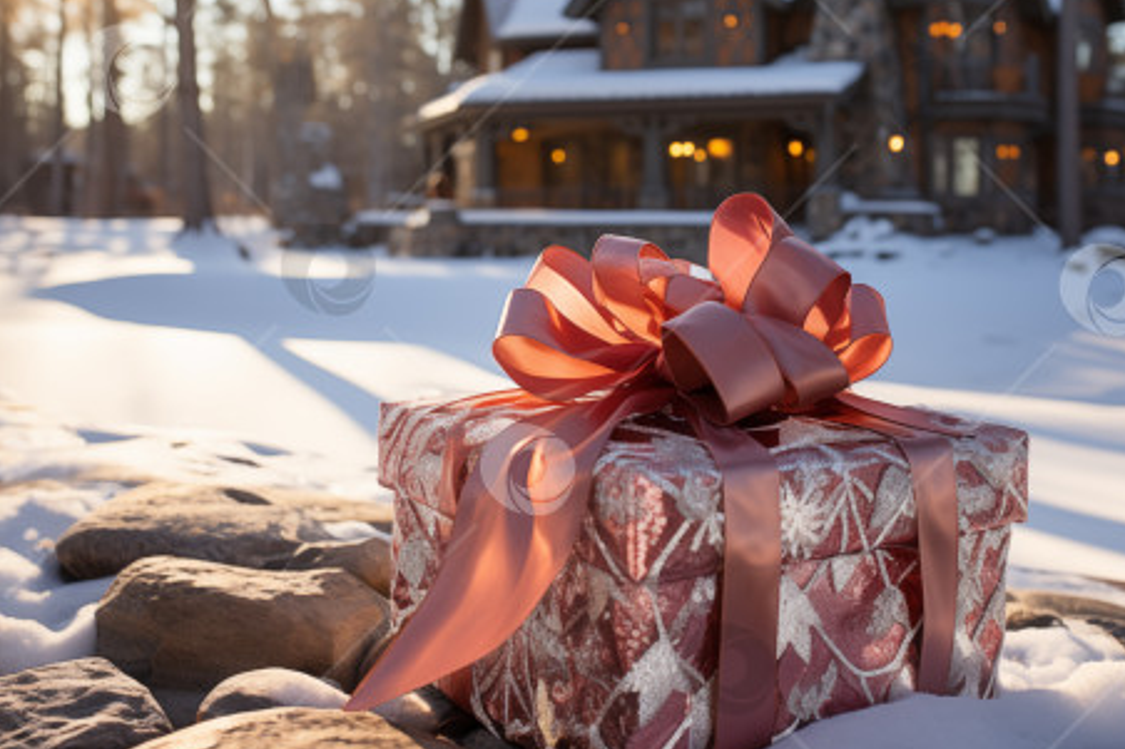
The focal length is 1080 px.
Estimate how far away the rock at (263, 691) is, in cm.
189.5
